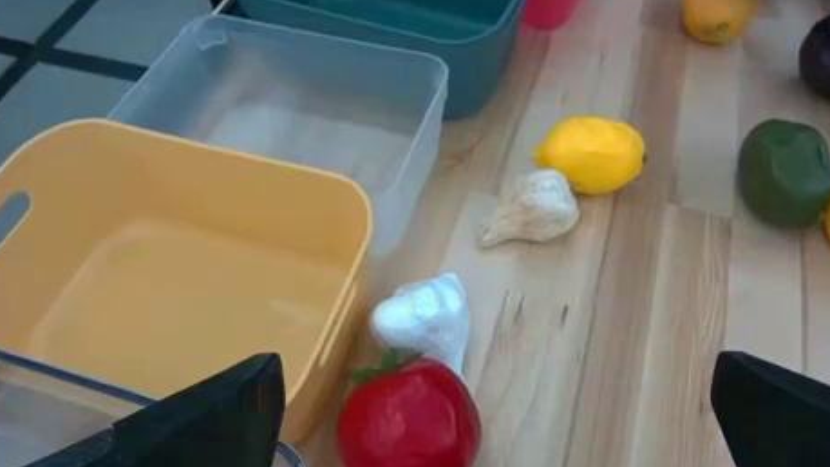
If something struck the lemon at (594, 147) on its left as seen in the photo, would the lemon move toward the middle or the edge of the frame?
The edge
Listing them right to left as the camera sees them, which should I name first, the lemon or the red tomato at (409, 419)?
The lemon
If the camera's far clipping plane were pulled steadily inward, which of the red tomato at (409, 419) or the lemon would get clipped first?
The lemon
If the red tomato at (409, 419) were put where the lemon is and the lemon where the red tomato at (409, 419) is, would the lemon be moving away from the camera?
No
